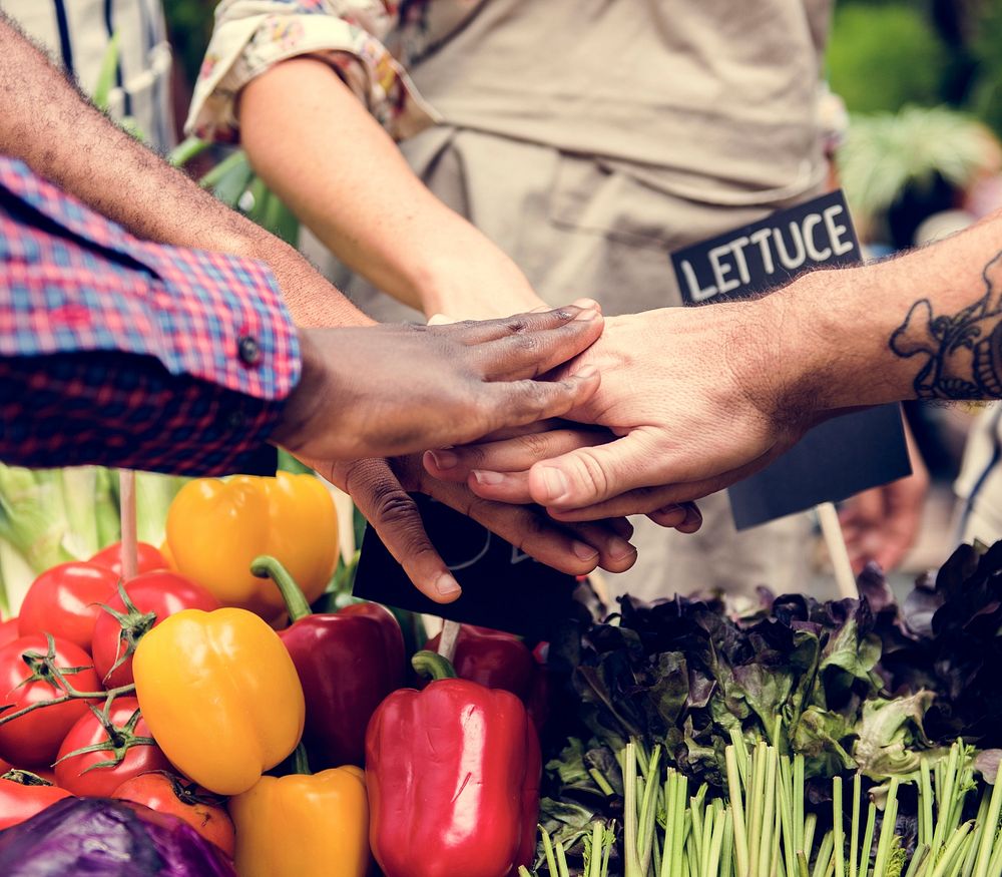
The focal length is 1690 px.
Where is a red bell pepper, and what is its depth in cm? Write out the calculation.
Position in the image: (339, 669)
Edges: (277, 560), (361, 765)
Apparent size = √((361 - 277)² + (765 - 560)²) = 222 px
Physical size ≈ 11.5 cm
Distance = focal length × physical size / apparent size = 1690 × 11.5 / 222 = 87.5 cm
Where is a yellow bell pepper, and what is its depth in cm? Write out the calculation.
Position in the image: (218, 697)
Edges: (174, 614), (261, 773)
Apparent size = √((261 - 174)² + (773 - 614)²) = 181 px
Physical size ≈ 8.8 cm
Distance = focal length × physical size / apparent size = 1690 × 8.8 / 181 = 82.2 cm
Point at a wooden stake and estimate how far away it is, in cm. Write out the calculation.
Position in the image: (128, 524)
Edges: (126, 469), (130, 578)
Apparent size = √((130 - 126)² + (578 - 469)²) = 109 px
Physical size ≈ 6.0 cm
Distance = focal length × physical size / apparent size = 1690 × 6.0 / 109 = 93.0 cm
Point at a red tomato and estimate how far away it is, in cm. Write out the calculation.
Position in the image: (140, 619)
Edges: (94, 663), (188, 578)
Apparent size = √((188 - 94)² + (663 - 578)²) = 127 px
Physical size ≈ 6.6 cm
Distance = focal length × physical size / apparent size = 1690 × 6.6 / 127 = 87.8 cm
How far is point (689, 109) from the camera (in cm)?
119.3
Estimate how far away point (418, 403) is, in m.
0.788
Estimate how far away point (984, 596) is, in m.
0.845
